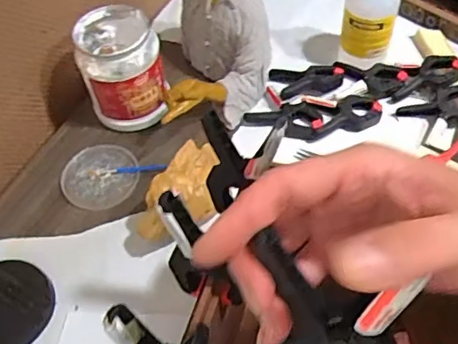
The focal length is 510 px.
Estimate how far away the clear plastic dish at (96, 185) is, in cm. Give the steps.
Edges: (60, 177), (140, 177)
Real size ≈ 11.0 cm
Size in the image = 140 − 60 = 80 px
Distance = focal length × real size ÷ size in the image = 510 × 11.0 ÷ 80 = 70.1 cm
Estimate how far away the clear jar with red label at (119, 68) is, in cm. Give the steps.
Edges: (119, 4), (119, 131)
Real size ≈ 17.9 cm
Size in the image = 131 − 4 = 127 px
Distance = focal length × real size ÷ size in the image = 510 × 17.9 ÷ 127 = 71.9 cm
